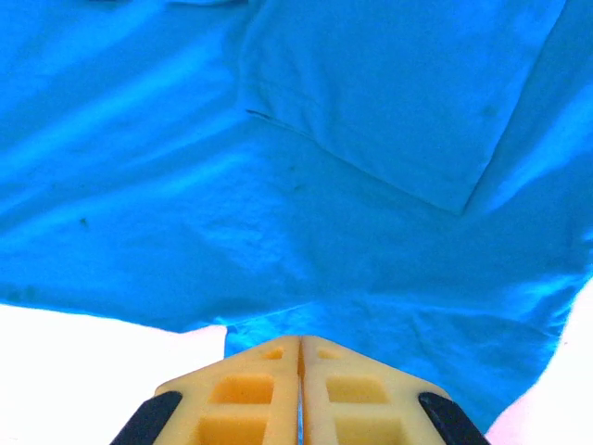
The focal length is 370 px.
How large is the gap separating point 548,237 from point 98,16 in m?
0.345

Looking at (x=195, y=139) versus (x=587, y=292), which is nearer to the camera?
(x=587, y=292)

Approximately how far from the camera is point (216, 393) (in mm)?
68

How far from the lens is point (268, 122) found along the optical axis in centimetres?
24.5

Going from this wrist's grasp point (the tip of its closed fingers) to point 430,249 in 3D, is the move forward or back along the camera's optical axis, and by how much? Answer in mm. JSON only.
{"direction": "forward", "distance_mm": 133}

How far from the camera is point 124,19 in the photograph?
0.873 feet

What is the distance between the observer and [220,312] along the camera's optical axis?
0.273m

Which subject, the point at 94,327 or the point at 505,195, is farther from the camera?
the point at 94,327

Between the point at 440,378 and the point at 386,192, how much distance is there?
0.124m

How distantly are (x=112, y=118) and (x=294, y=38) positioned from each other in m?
0.157

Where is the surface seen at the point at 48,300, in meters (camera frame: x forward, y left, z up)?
(0.327, 0.223, -0.071)

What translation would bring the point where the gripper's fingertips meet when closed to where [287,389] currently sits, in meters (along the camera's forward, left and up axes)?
(-0.027, 0.003, 0.003)

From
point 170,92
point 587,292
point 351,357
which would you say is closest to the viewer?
point 351,357

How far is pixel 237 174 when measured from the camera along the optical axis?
25.8 cm

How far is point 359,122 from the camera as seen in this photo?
229 mm

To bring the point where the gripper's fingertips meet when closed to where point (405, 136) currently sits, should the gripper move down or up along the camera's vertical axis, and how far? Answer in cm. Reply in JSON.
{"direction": "up", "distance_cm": 8.6}

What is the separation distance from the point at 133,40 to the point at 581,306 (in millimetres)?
343

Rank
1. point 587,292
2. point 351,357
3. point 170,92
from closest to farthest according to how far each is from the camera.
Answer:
point 351,357 → point 587,292 → point 170,92

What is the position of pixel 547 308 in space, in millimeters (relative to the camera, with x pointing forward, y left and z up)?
(210, -147, -50)

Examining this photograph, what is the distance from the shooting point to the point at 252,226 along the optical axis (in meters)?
0.258

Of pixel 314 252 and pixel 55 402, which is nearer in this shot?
pixel 314 252

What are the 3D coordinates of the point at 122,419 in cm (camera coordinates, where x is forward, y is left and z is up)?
(31.8, 15.2, -17.4)

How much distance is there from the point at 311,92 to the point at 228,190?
0.089 m

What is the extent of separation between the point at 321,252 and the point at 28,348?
30.8cm

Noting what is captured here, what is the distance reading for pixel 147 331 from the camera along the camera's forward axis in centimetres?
30.1

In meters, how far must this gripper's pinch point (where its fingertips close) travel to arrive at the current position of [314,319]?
0.162

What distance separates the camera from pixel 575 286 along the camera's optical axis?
0.670 ft
